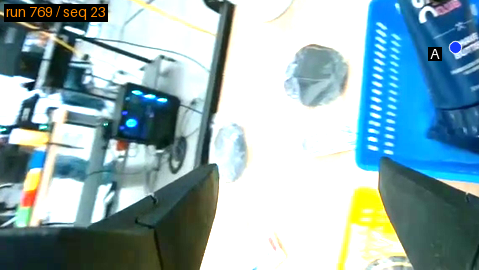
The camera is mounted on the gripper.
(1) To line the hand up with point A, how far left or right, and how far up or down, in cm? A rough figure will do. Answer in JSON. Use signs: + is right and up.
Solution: {"right_cm": 9, "up_cm": 4}
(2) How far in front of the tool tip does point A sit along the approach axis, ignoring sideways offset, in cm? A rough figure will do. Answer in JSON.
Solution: {"answer_cm": 6}
